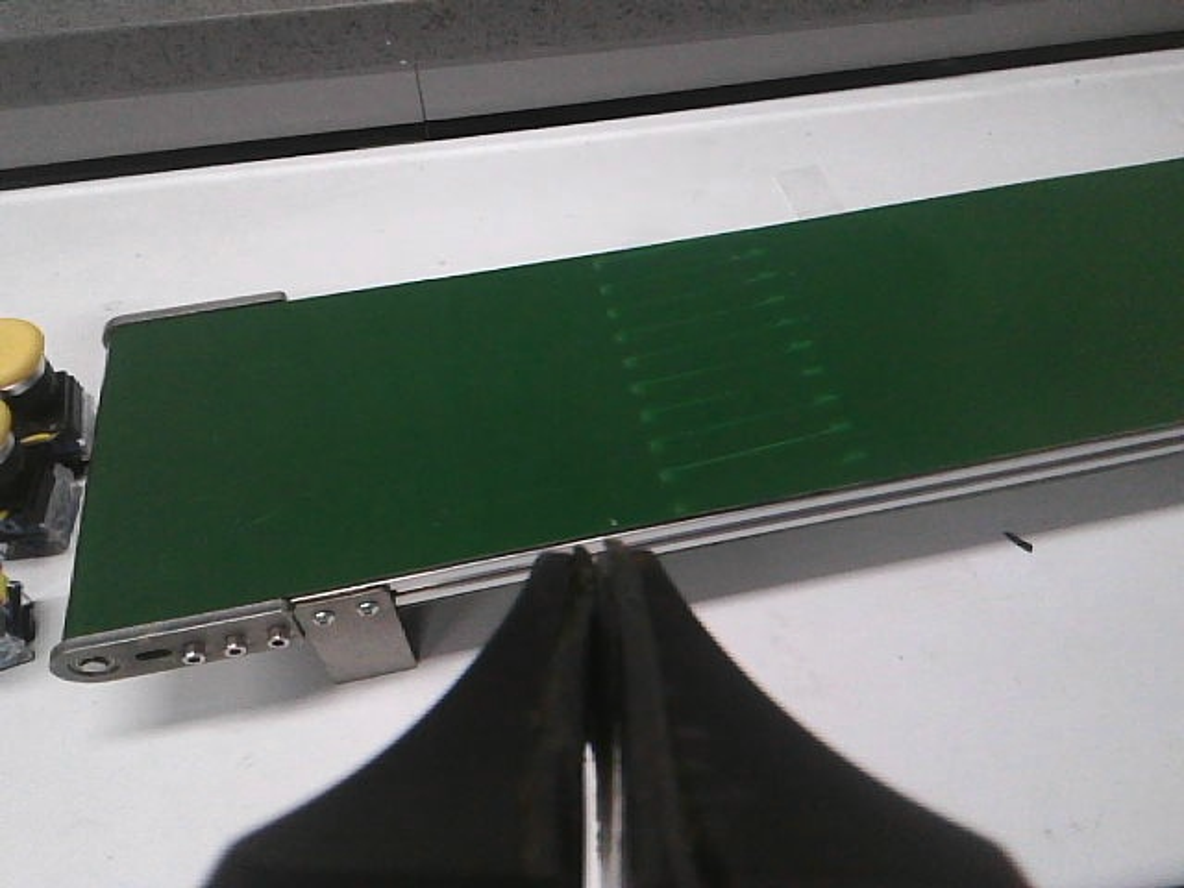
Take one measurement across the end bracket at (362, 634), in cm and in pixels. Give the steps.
Physical span ≈ 3.3 cm
Opposite edges: (311, 644), (402, 627)
Span in pixels = √((402 - 311)² + (644 - 627)²) = 93 px
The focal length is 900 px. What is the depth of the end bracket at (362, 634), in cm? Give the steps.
Distance from the camera = focal length · physical span / span in pixels = 900 · 3.3 / 93 = 31.9 cm
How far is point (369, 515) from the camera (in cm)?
33.7
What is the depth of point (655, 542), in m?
0.339
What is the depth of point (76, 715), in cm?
36.1
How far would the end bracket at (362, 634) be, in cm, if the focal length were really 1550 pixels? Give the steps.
Distance from the camera = focal length · physical span / span in pixels = 1550 · 3.3 / 93 = 55.0 cm
